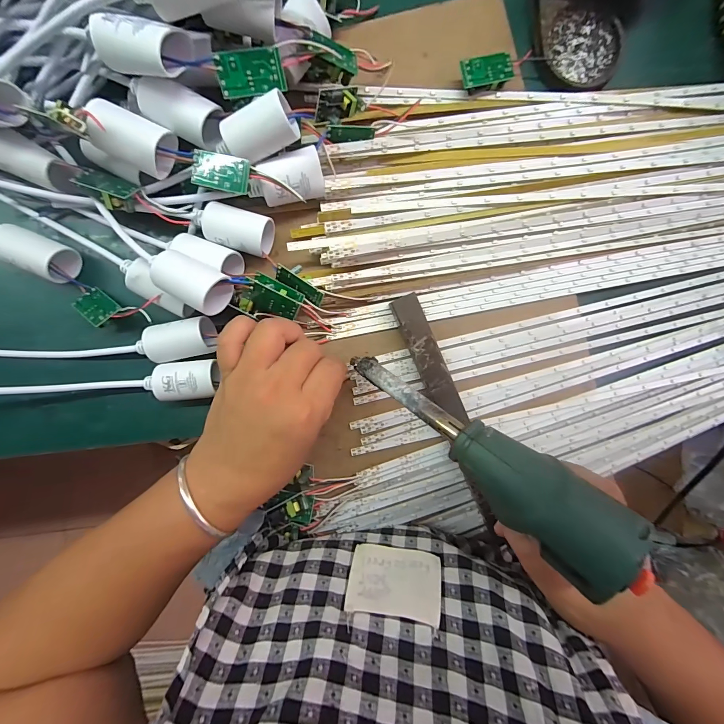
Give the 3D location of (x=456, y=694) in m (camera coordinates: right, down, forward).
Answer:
(0.048, 0.170, 0.170)

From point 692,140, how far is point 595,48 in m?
0.106

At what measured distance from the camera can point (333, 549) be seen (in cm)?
23.1

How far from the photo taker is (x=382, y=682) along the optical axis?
0.178m

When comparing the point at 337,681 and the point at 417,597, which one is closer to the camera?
the point at 337,681

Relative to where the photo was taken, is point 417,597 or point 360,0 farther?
point 360,0

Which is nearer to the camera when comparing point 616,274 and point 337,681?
point 337,681

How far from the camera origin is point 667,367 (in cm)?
28.4

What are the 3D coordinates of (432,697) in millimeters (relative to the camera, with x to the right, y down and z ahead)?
(37, 175, 173)

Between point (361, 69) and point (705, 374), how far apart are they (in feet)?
1.223

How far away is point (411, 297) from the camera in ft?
0.812

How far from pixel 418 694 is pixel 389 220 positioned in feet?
0.949

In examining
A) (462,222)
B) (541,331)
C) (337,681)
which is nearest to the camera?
(337,681)

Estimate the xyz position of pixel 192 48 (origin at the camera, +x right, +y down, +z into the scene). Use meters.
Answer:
(-0.099, -0.184, 0.195)

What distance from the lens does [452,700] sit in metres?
0.170

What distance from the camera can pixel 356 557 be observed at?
0.742ft

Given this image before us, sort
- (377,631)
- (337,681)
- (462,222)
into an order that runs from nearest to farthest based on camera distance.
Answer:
(337,681) < (377,631) < (462,222)

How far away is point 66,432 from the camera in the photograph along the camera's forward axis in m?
0.263

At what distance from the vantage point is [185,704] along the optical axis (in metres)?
0.163

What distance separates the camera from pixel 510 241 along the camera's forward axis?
26.2cm

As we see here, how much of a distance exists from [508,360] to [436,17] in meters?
0.275

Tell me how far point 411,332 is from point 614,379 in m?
0.185

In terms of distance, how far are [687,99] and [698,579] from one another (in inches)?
42.87
